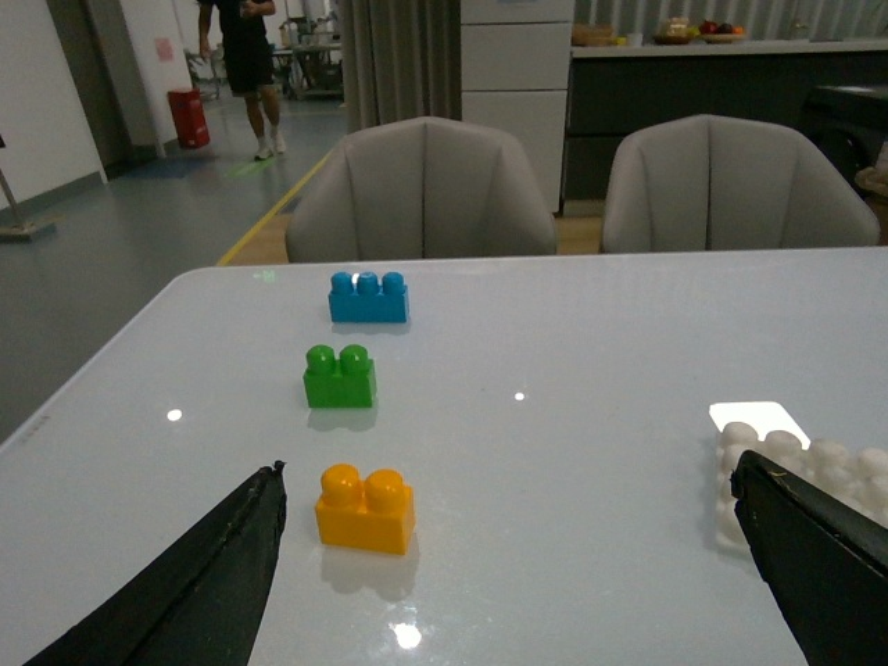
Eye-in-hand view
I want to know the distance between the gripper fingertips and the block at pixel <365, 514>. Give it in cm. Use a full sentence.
Measured at the fingertips, my distance to the block at pixel <365, 514> is 30.4 cm.
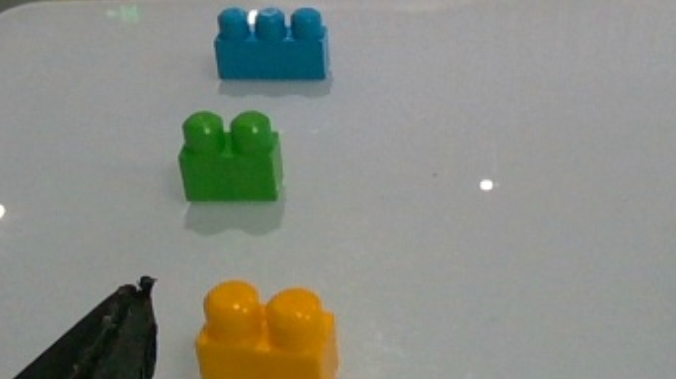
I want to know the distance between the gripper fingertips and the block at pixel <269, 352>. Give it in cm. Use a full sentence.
Measured at the fingertips, my distance to the block at pixel <269, 352> is 30.4 cm.
